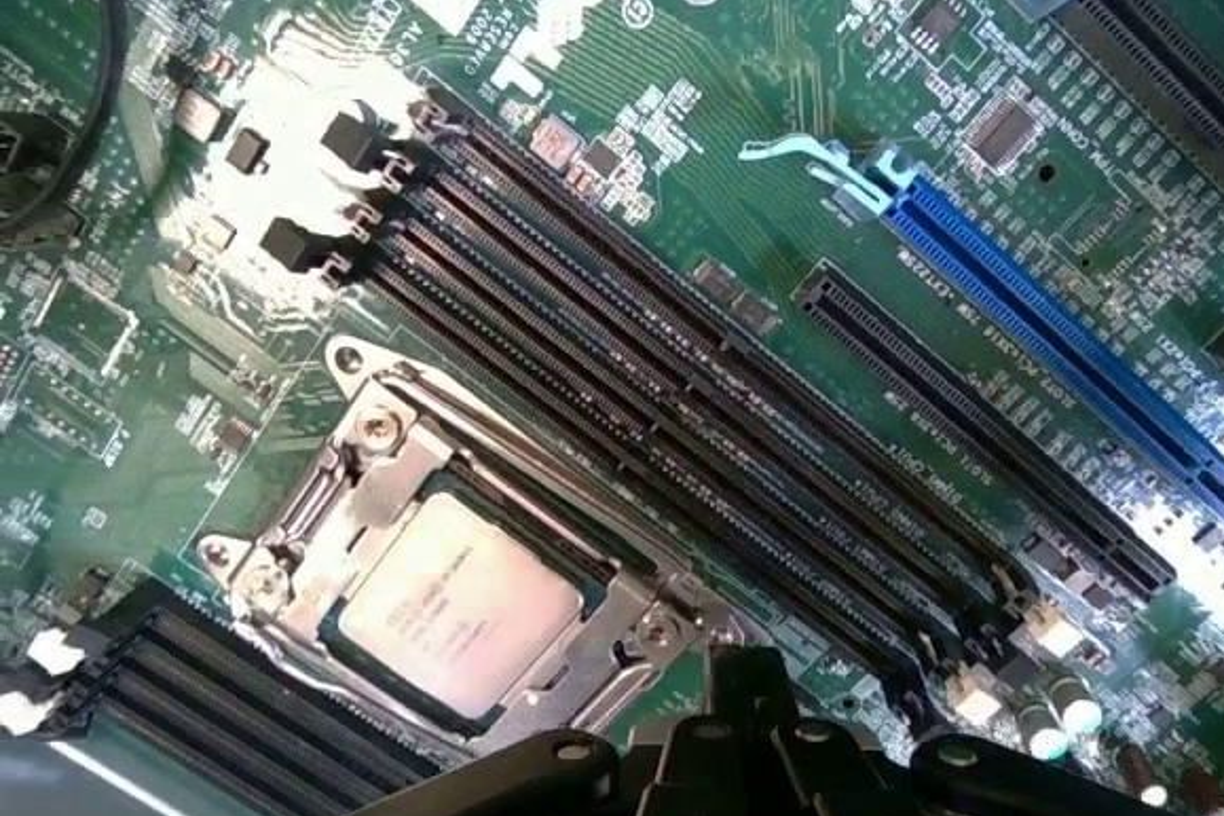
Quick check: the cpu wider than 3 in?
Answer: No
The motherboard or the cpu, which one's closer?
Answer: motherboard
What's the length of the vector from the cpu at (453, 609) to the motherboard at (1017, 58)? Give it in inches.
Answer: 5.7
